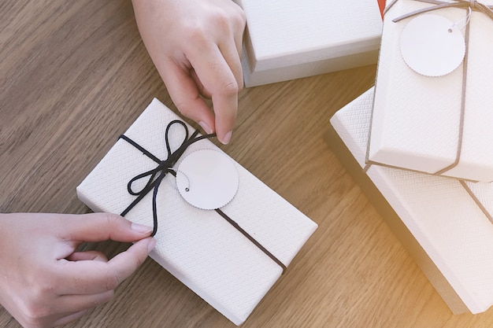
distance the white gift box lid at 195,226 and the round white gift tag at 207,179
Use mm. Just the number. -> 37
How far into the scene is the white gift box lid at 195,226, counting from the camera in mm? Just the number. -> 581
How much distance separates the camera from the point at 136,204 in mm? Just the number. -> 580
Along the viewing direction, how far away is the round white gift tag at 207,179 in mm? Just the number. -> 590
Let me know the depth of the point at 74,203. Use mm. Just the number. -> 614
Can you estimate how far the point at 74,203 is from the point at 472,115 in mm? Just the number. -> 310
